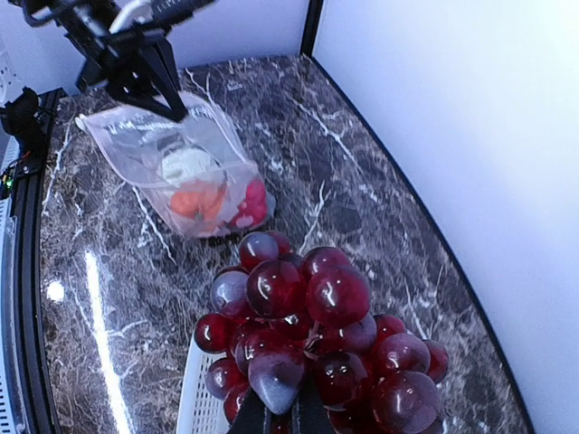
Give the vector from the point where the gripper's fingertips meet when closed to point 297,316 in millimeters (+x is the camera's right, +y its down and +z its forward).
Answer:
(5, -19, 7)

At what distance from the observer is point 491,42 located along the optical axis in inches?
13.77

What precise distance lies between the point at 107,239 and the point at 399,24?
2.228ft

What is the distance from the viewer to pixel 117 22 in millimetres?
206

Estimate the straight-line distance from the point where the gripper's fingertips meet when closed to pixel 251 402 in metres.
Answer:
0.03

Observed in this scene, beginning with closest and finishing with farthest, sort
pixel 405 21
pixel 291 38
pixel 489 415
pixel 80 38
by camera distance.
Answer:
pixel 80 38 < pixel 489 415 < pixel 405 21 < pixel 291 38

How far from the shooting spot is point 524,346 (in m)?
0.40

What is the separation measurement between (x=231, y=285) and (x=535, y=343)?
558mm

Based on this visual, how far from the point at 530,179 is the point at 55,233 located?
778mm

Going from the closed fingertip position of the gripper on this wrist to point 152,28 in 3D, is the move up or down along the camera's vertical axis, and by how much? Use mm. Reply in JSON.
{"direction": "up", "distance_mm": 233}

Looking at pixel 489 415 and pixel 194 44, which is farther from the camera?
pixel 194 44

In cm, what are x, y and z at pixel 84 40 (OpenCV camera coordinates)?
(-18.8, -16.9, 22.1)

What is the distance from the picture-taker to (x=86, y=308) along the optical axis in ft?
1.28

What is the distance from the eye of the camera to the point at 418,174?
1.954ft

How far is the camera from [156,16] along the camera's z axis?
0.20 metres

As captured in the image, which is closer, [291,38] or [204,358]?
[204,358]

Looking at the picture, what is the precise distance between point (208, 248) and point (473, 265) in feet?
1.57

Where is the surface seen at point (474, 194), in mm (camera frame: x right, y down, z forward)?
(341, -40, 473)

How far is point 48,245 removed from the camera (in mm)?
428

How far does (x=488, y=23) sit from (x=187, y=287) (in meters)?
0.62

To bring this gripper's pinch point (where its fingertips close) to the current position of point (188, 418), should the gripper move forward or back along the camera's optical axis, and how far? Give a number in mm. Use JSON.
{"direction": "forward", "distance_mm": 165}

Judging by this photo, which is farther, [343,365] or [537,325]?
[537,325]

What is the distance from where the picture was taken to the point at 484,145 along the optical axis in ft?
1.41

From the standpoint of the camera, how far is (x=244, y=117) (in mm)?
638

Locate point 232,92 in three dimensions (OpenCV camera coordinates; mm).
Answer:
(-113, -293, 681)

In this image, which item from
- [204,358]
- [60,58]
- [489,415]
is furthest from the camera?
[60,58]

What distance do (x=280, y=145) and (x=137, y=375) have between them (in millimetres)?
480
